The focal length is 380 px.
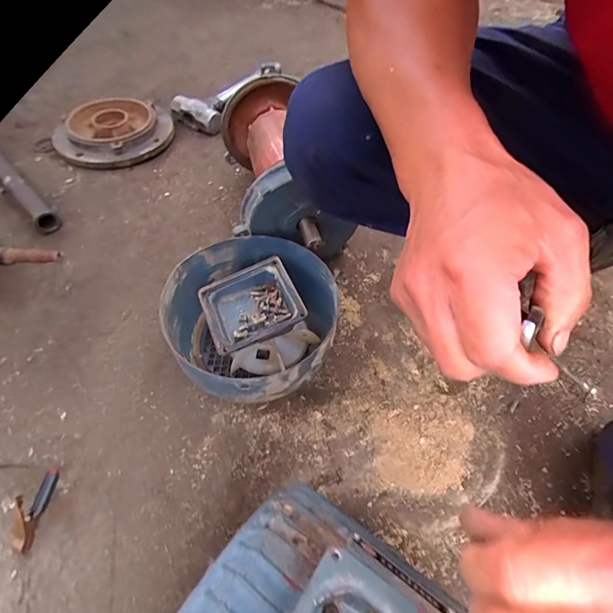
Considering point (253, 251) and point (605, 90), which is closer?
point (605, 90)

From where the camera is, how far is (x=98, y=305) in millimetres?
591

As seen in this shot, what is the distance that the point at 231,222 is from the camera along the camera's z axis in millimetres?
697

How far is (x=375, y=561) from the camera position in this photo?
265mm

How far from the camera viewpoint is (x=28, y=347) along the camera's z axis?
0.54m

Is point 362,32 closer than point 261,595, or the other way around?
point 261,595

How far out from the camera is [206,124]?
838 mm

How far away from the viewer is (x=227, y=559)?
0.24m

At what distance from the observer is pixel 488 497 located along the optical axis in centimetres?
44.1

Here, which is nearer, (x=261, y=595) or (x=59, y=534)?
(x=261, y=595)

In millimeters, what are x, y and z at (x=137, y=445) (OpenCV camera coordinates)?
(-204, 169, 466)

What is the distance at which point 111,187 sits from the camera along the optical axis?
0.75 metres

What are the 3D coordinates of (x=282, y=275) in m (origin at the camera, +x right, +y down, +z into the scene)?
(-0.033, -0.043, 0.530)

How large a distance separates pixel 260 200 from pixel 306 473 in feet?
1.15

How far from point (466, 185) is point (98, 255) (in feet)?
2.06

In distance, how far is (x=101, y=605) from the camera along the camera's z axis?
1.239 feet

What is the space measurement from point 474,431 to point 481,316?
0.37 meters

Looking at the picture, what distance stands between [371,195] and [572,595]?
0.30 m

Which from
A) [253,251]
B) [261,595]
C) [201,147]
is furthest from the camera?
[201,147]

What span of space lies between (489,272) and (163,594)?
1.425 feet

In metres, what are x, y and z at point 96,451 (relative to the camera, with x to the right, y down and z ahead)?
(-0.253, 0.174, 0.462)

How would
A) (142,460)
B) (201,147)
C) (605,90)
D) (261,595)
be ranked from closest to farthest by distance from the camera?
1. (261,595)
2. (605,90)
3. (142,460)
4. (201,147)

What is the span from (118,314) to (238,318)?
196mm
